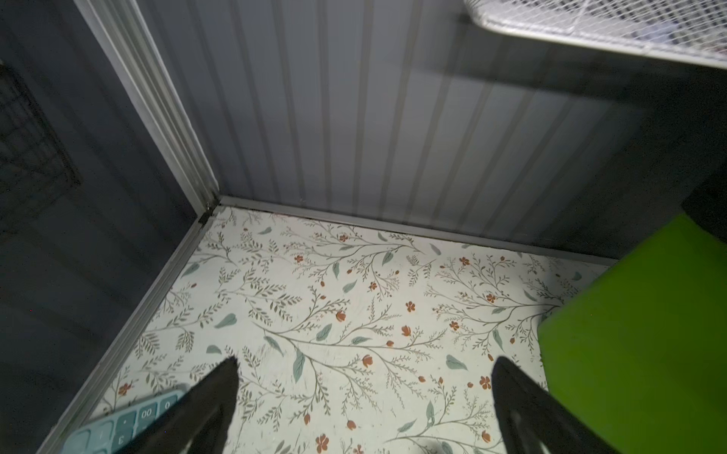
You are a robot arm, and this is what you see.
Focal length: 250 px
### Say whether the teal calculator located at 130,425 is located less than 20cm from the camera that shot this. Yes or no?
no

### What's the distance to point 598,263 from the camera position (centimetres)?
approx. 51.6cm

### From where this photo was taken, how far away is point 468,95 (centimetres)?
approx. 35.6cm

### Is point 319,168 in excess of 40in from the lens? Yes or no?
no

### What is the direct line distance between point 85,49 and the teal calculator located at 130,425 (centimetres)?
approx. 42.8cm

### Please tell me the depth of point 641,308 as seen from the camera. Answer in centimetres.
approx. 25.8cm

